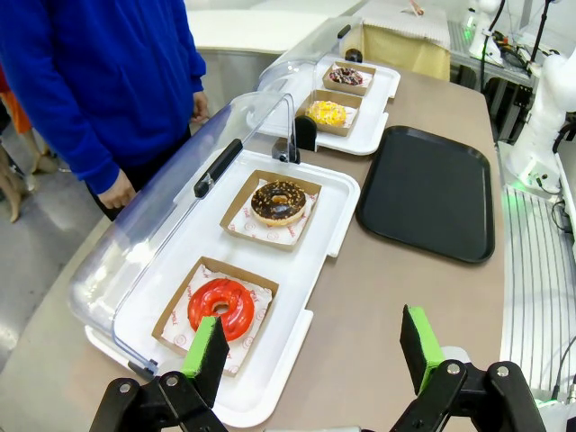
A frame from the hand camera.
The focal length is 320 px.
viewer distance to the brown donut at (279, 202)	55.0 cm
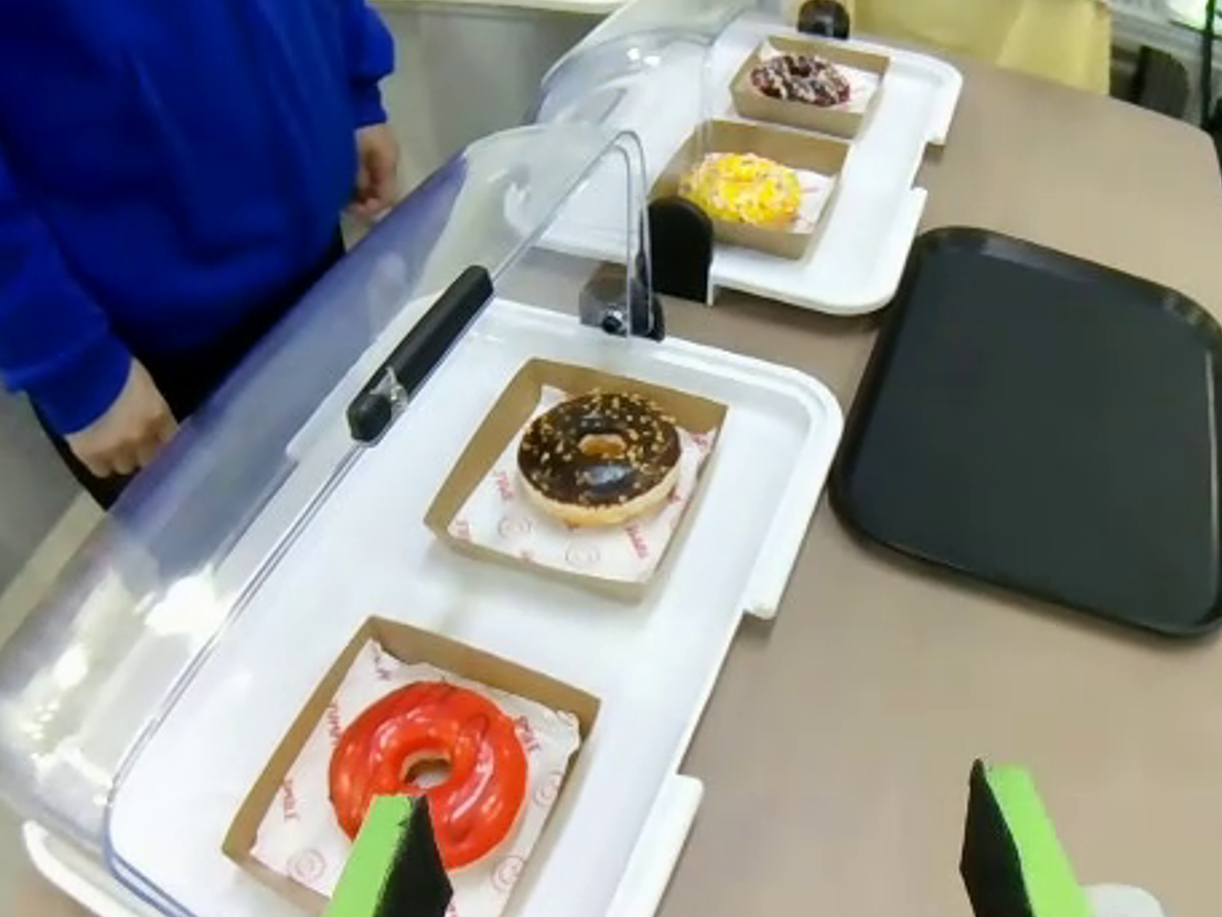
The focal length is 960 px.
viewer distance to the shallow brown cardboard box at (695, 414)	58.0 cm
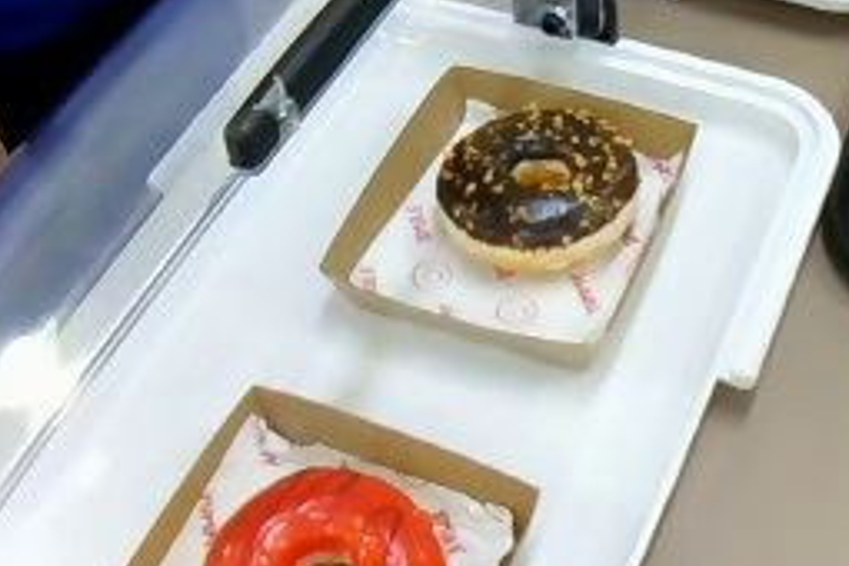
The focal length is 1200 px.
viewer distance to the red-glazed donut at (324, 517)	43.3 cm
